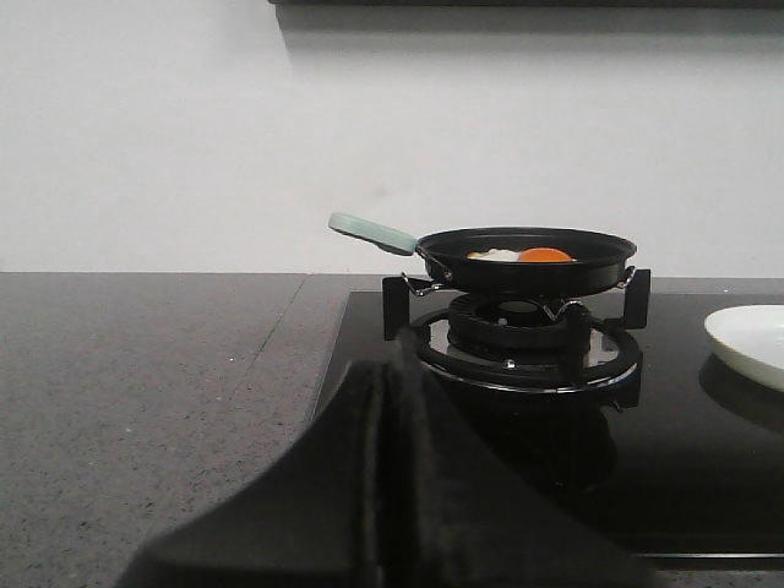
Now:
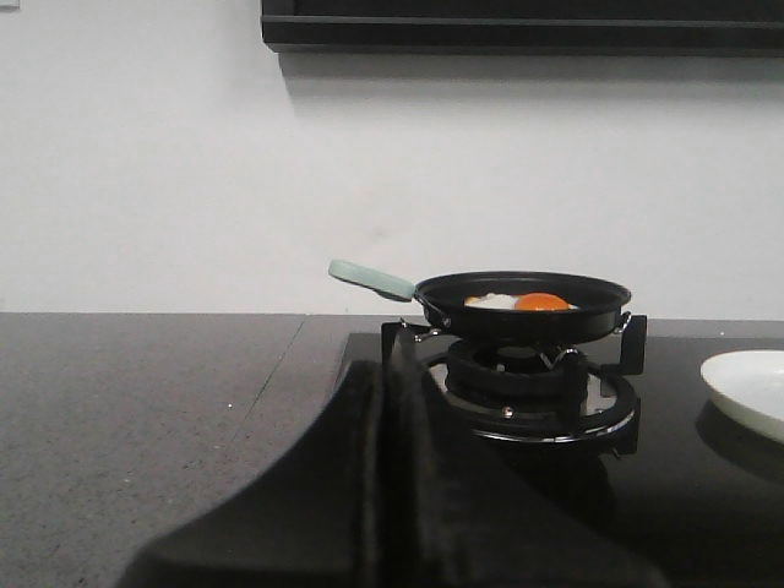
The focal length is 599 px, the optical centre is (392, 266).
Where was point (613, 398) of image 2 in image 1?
[615, 352]
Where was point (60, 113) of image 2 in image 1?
[53, 67]
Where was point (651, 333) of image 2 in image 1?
[654, 290]
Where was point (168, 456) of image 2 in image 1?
[169, 407]
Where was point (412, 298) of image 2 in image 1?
[413, 251]
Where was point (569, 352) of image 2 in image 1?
[572, 303]
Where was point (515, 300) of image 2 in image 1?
[517, 255]
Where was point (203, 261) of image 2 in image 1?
[203, 220]
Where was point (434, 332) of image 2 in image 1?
[435, 287]
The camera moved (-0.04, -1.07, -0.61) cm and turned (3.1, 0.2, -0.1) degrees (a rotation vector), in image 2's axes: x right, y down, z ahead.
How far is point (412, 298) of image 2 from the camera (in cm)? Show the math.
In image 1: (413, 251)
Lens distortion: small
Without the rotation = (413, 251) rotated by (-3.1, -0.2, 0.1) degrees = (411, 283)
Parallax in y = 283 − 298 = -15 px
Pixels from centre = 283 − 266 = 17 px
Depth = (focal length × move down − pixels from centre × move ahead) / parallax = (599 × (-1.07) − 17 × (-0.61)) / (-15) = (-640.93 − (-10.37)) / (-15) = -630.56 / (-15) = 42.0 cm
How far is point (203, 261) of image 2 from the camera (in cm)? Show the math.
In image 1: (203, 220)
Lens distortion: small
Without the rotation = (203, 220) rotated by (-3.1, -0.2, 0.1) degrees = (201, 252)
Parallax in y = 252 − 261 = -9 px, too small to triangulate
Estimated depth ≈ 75.0 cm
